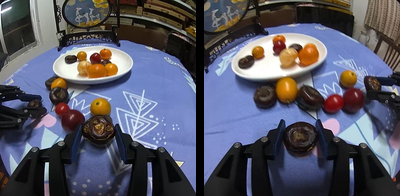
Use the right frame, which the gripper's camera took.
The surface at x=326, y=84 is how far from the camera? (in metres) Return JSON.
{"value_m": 0.178}
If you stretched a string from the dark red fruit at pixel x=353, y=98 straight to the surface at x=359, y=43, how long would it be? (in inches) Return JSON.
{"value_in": 16.0}
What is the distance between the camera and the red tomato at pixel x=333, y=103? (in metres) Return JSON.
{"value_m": 0.127}
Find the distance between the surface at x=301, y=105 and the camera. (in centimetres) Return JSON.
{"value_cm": 14.3}
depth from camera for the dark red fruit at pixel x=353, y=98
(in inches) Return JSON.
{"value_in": 4.8}
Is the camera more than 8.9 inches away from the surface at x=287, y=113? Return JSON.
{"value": false}
